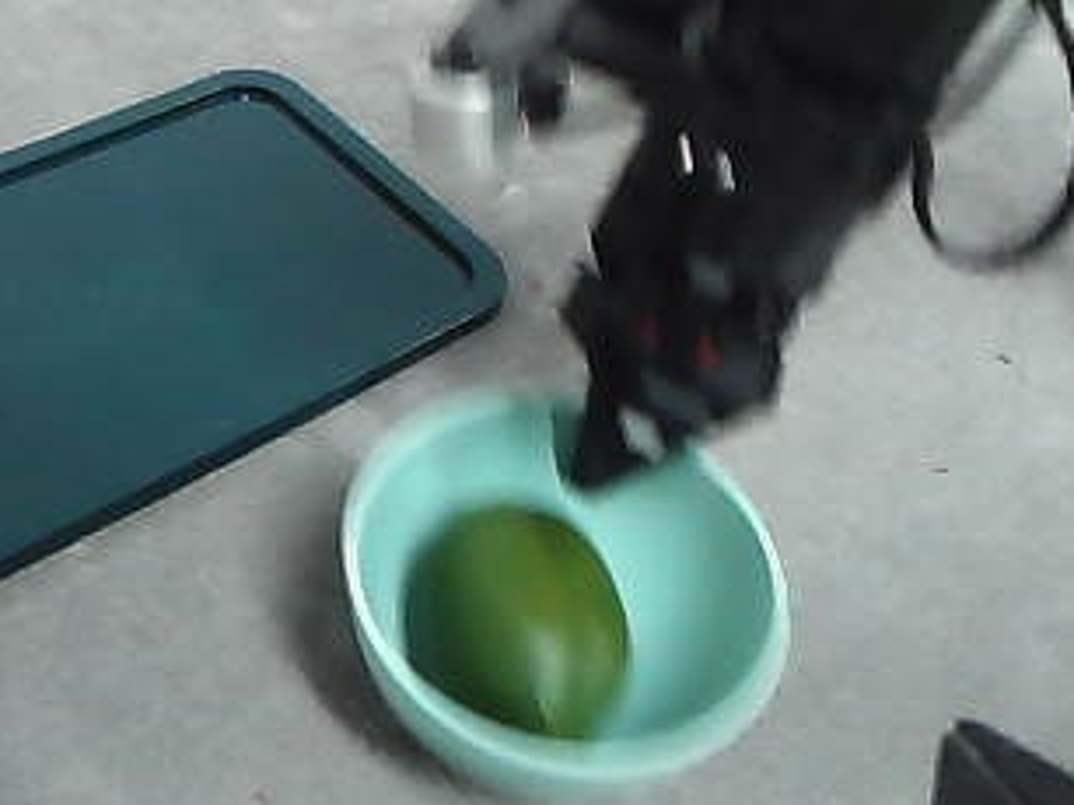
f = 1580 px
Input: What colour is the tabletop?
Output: Light grey
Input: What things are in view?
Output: A teal bowl holding a green fruit, a dark tray, a black robot arm, a black cable and a small whitish cylinder on a grey surface.
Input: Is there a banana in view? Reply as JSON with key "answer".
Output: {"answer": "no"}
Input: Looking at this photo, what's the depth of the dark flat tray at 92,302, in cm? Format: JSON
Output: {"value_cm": 55.3}
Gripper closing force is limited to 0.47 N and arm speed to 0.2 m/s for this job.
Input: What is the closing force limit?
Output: 0.47 N
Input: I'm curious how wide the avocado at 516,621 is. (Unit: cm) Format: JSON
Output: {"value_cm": 6.7}
